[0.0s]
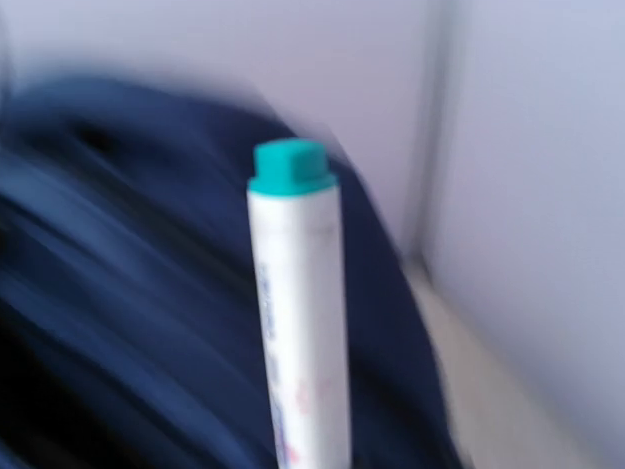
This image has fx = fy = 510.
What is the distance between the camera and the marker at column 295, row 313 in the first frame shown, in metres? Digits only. 0.070
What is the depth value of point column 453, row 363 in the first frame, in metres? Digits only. 0.691
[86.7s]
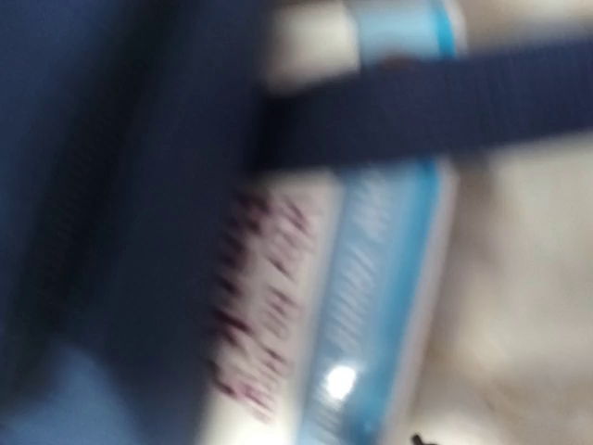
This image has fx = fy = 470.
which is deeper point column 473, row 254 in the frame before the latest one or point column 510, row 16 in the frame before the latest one point column 473, row 254 in the frame before the latest one
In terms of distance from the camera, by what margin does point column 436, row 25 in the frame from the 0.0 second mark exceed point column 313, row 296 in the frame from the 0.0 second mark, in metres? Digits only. 0.678
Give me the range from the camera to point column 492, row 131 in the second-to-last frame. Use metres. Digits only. 0.708
